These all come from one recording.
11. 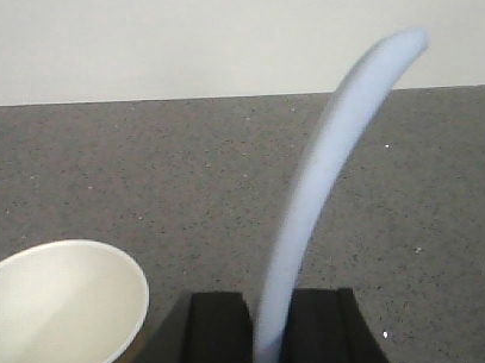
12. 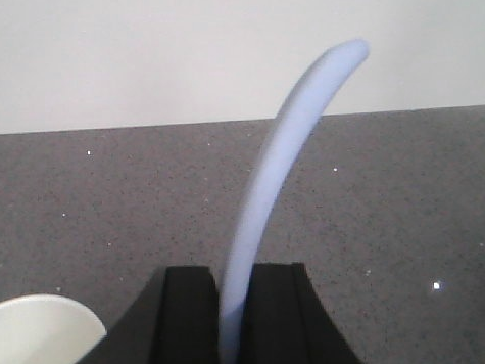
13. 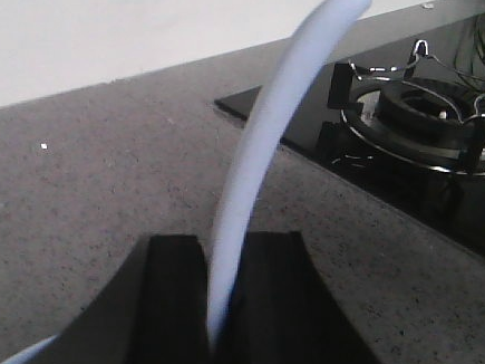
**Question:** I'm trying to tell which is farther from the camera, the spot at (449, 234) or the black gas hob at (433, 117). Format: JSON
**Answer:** {"result": "black gas hob at (433, 117)"}

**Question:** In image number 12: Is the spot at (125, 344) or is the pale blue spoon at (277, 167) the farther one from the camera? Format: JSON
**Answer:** {"result": "pale blue spoon at (277, 167)"}

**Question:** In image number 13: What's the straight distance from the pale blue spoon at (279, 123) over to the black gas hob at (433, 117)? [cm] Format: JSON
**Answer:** {"result_cm": 45.0}

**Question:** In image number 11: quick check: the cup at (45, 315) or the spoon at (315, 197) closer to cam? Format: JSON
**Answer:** {"result": "spoon"}

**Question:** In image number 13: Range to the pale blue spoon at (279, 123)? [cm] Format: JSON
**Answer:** {"result_cm": 10.7}

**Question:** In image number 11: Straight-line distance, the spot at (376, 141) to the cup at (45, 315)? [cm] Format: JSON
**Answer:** {"result_cm": 40.5}

